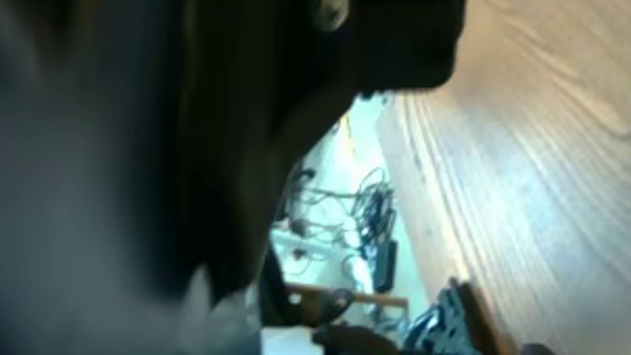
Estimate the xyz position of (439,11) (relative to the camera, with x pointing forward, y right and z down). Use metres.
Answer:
(0.123, 0.023, -0.031)

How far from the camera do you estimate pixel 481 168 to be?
2.175 feet

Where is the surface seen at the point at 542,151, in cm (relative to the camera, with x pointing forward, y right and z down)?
(57.6, 19.7, -2.3)

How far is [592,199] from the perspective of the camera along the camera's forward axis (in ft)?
1.63

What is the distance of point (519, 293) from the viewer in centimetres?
54.5

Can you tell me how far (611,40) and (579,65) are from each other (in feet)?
0.12

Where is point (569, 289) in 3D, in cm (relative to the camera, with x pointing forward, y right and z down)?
(49.2, 18.7, 8.2)

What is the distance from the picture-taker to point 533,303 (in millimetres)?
524

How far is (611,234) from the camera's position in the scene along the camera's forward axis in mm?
467

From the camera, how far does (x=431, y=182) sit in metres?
0.76

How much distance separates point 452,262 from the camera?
661 mm

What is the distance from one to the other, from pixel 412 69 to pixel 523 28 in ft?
1.95

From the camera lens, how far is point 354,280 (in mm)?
2619

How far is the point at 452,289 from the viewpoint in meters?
0.60
